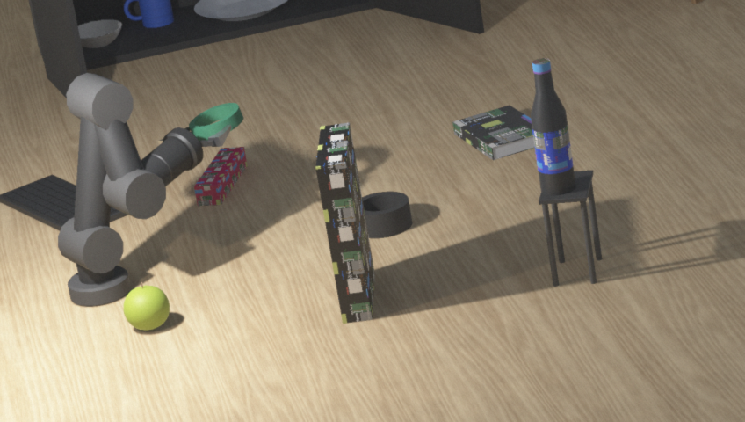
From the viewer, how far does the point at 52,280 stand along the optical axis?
5025mm

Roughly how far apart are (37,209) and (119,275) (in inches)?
18.53

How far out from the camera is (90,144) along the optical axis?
189.76 inches

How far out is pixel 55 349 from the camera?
473.7cm

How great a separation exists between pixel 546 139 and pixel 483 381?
17.88 inches

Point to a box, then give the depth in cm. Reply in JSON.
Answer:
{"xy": [220, 176], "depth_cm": 526.2}

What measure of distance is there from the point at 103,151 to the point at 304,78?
1.084 m

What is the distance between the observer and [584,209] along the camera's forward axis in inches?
180.91

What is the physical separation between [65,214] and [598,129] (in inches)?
41.18

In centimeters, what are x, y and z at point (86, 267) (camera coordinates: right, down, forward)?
(-50.9, 10.1, 485.4)

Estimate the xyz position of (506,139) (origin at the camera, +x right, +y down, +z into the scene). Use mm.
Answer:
(258, -138, 5255)

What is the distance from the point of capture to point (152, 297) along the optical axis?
4717mm

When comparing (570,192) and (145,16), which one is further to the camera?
(145,16)

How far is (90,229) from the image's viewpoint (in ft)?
15.911

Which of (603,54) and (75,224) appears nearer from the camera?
(75,224)

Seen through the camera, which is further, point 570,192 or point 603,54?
point 603,54

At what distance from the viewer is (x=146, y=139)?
221.89 inches

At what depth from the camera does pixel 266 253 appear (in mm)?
4985
